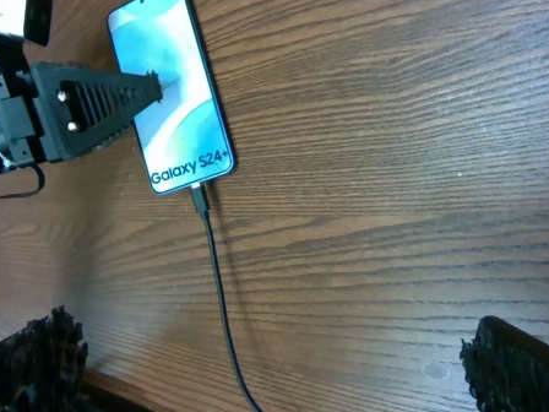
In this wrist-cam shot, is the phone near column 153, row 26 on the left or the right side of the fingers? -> Left
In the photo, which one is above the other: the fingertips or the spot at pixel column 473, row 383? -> The fingertips
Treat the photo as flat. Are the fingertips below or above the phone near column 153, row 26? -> Below
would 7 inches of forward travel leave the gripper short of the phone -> Yes
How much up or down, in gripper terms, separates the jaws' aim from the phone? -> Up by 2 inches
